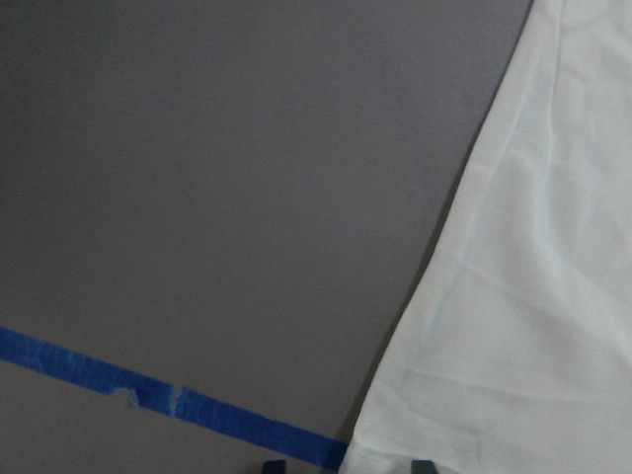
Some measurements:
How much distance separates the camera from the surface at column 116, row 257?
About 0.15 m
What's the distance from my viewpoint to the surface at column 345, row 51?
About 0.16 m
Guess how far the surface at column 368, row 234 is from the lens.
About 0.16 m
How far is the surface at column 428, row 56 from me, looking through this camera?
About 0.16 m
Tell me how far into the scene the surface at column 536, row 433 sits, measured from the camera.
About 0.16 m
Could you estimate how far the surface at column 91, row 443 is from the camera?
About 0.15 m
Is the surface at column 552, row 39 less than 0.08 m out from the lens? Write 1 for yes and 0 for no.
0
